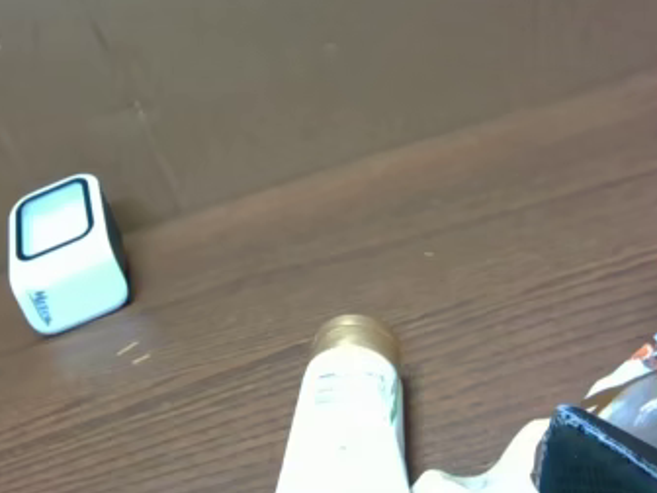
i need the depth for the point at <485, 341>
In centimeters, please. Depth: 37.2 cm.
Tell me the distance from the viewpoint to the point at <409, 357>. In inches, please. 14.9 in from the camera.
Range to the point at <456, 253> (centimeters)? The camera is 45.1 cm from the point at <456, 253>.
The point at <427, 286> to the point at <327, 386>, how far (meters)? 0.142 m
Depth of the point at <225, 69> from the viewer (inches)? Its depth is about 22.8 in.
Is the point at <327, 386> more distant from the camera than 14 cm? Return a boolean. True
